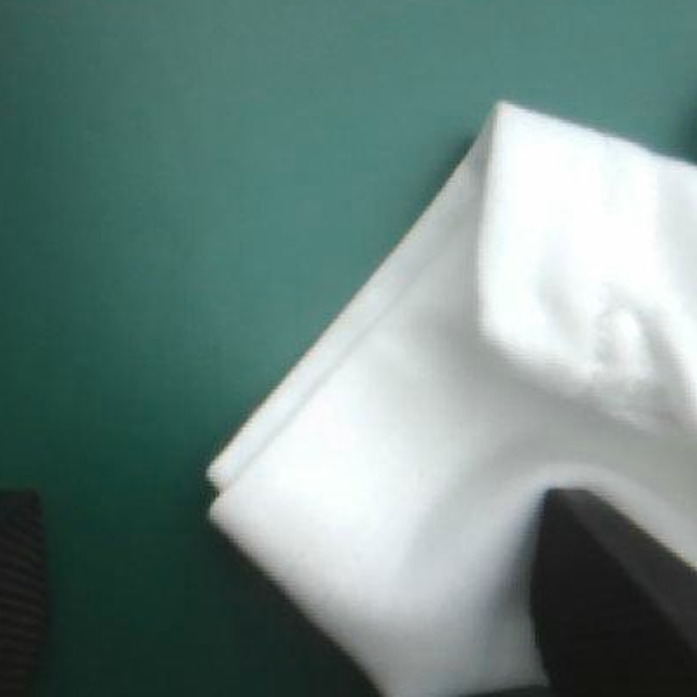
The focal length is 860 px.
Prompt: To get the tool pointing straight at the cloth at [383, 426], which way do I go and by how much (centimetres)?
Response: 1.2 centimetres right and 1.4 centimetres up

Prompt: After going 2.3 centimetres forward, am I still short of the cloth at [383, 426]?
A. Yes
B. No
Response: B.

